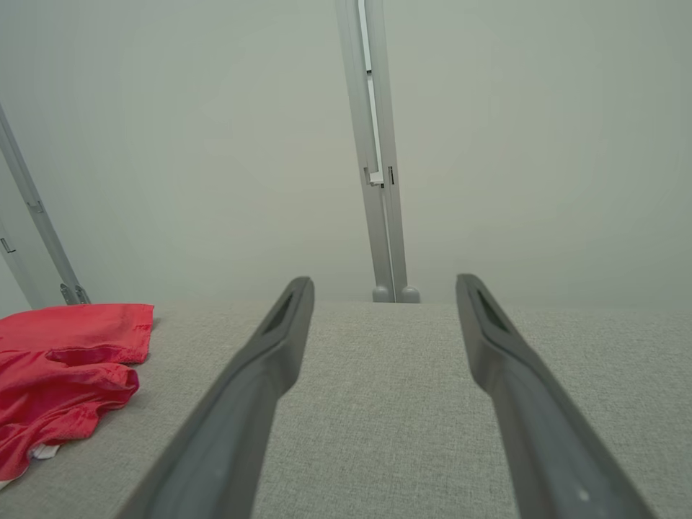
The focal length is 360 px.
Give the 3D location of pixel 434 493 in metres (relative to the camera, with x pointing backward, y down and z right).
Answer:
(-0.223, 0.150, 0.057)

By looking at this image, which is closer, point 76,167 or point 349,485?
point 349,485

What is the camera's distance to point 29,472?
30.2cm

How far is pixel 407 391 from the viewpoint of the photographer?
308mm

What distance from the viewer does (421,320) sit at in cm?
42.7

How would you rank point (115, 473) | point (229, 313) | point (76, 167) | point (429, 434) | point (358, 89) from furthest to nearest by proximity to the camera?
point (76, 167)
point (358, 89)
point (229, 313)
point (115, 473)
point (429, 434)

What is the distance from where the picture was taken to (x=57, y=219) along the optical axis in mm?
1095

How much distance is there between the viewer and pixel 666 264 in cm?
57.6

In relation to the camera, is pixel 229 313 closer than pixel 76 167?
Yes

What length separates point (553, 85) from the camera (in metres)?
0.54

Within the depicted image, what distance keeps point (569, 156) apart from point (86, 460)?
2.417 ft

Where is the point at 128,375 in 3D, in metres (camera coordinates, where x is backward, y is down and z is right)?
(-0.351, 0.111, -0.207)

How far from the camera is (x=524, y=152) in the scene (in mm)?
595

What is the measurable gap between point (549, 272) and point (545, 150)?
23.0 centimetres

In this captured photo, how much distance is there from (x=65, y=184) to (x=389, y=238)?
929 millimetres

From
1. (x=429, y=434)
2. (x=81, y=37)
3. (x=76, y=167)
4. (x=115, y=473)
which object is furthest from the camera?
(x=76, y=167)

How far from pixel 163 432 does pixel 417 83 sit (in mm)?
619

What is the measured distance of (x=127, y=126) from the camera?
34.27 inches

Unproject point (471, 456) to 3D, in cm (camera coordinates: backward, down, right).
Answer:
(-24.1, 13.8, 8.8)

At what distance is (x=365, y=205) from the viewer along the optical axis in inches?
29.10

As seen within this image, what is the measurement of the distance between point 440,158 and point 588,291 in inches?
14.99

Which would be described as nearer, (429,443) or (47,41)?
(429,443)

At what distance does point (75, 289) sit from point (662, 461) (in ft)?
4.73
